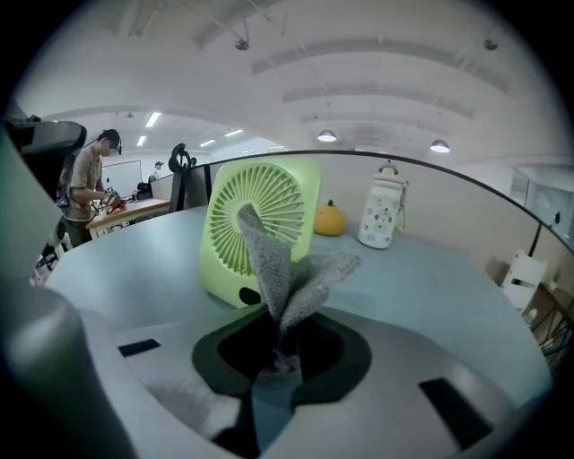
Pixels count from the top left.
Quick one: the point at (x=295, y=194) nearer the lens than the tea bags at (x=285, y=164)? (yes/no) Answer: No tea bags in view.
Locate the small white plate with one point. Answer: No small white plate in view.
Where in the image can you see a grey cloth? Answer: (x=280, y=265)
